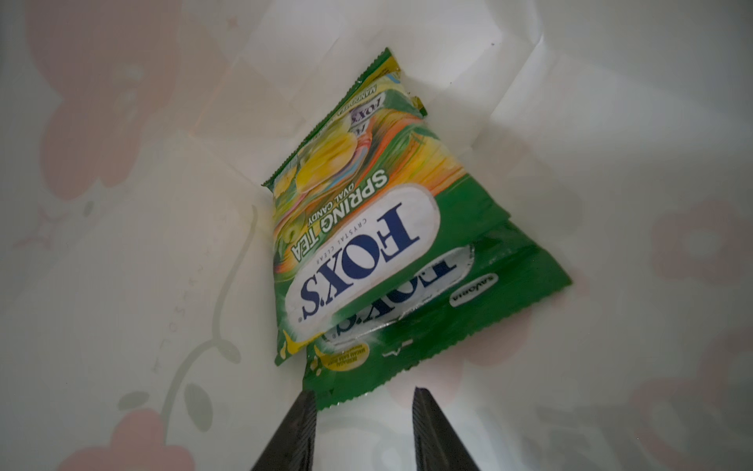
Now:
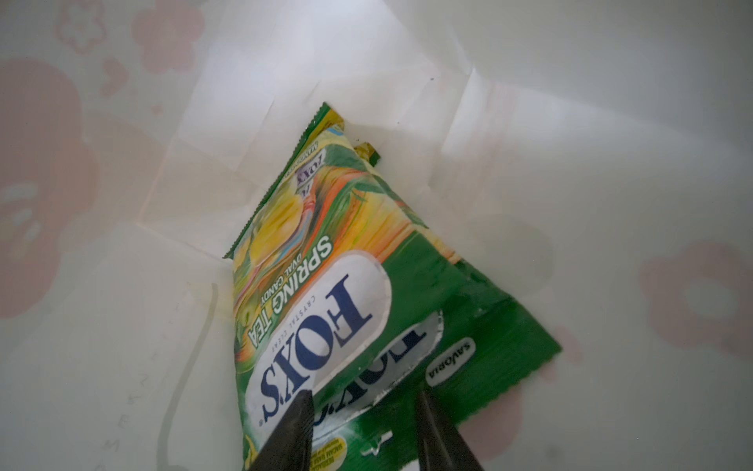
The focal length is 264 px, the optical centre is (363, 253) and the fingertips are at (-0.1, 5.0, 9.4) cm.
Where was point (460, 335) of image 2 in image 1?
[485, 271]
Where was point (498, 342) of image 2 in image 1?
[518, 277]
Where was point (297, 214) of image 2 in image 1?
[349, 149]
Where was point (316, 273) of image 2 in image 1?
[369, 200]
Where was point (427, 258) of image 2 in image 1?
[476, 196]
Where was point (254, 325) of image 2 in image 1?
[299, 242]
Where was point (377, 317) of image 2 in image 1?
[424, 240]
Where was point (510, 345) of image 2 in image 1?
[528, 280]
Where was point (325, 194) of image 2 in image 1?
[383, 133]
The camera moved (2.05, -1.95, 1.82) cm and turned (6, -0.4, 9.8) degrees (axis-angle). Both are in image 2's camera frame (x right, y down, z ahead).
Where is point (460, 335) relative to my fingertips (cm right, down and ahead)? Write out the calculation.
Match in image 1: (485, 271)
Lens distortion: small
With the camera's turn undone = (485, 271) rotated by (-6, 0.4, -9.8) degrees = (492, 277)
Disparity in y = 277 - 335 = -58 px
Pixels from centre = 277 - 253 = 24 px
Depth = (focal length · move down - pixels from centre · move ahead) / disparity = (264 · (-1.95) - 24 · 1.82) / (-58) = (-514.8 - 43.68) / (-58) = -558.48 / (-58) = 9.6 cm
Right of the camera ≈ 3.6 cm
Down from the camera ≈ 2.8 cm
Offset = (right, down, depth) - fingertips = (3.6, 2.8, 9.6) - (-0.1, 5.0, 9.4) = (3.7, -2.2, 0.2) cm
Would the fingertips close on that exact spot? no
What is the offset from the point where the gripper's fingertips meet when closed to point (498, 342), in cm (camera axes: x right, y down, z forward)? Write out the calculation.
Match in image 1: (518, 277)
Lens distortion: small
With the camera's turn undone = (518, 277) rotated by (-6, 0.4, -9.8) degrees = (526, 278)
Disparity in y = 278 - 342 = -64 px
Pixels from centre = 278 - 253 = 25 px
Depth = (focal length · move down - pixels from centre · move ahead) / disparity = (264 · (-1.95) - 25 · 1.82) / (-64) = (-514.8 - 45.5) / (-64) = -560.3 / (-64) = 8.8 cm
Right of the camera ≈ 4.5 cm
Down from the camera ≈ 2.8 cm
Offset = (right, down, depth) - fingertips = (4.5, 2.8, 8.8) - (-0.1, 5.0, 9.4) = (4.6, -2.2, -0.6) cm
Would the fingertips close on that exact spot? no
